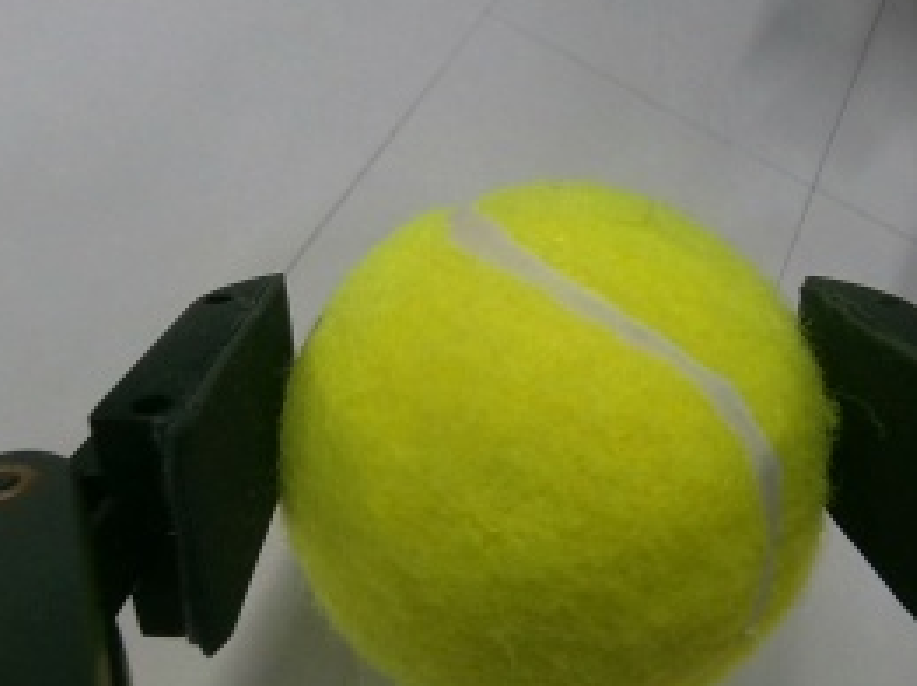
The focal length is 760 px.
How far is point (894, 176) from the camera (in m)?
0.197
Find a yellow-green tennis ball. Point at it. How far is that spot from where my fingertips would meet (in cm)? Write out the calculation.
Where the fingertips would meet: pixel (527, 362), depth ≈ 10.8 cm
Yellow-green tennis ball: pixel (558, 428), depth ≈ 7.7 cm
Ahead = object depth - fingertip depth = 7.7 - 10.8 = -3.1 cm
Right of the fingertips ≈ 0.2 cm
Down from the fingertips ≈ 0.8 cm
Straight-line distance = sqrt(ahead^2 + right^2 + down^2) = sqrt((-3.1)^2 + 0.2^2 + 0.8^2) = 3.2 cm
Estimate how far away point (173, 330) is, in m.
0.091
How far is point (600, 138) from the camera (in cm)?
18.1
